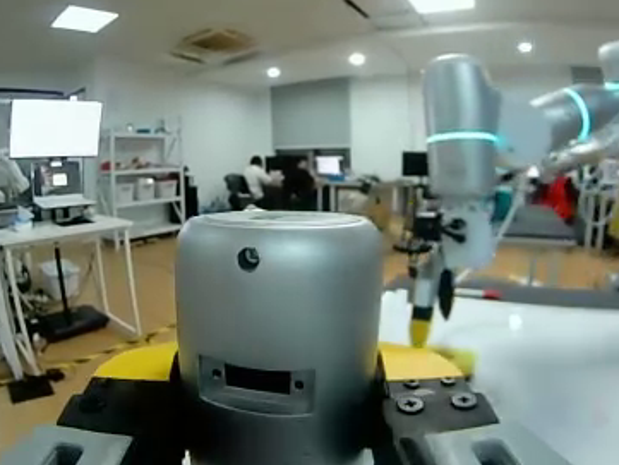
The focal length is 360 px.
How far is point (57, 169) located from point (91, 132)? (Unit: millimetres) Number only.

321

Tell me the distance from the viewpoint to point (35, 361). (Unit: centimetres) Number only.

152.4

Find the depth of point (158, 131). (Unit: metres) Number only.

4.619

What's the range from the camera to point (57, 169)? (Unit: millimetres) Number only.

1833

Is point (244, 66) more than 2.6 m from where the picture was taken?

yes

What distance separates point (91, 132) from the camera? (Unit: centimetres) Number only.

191.3

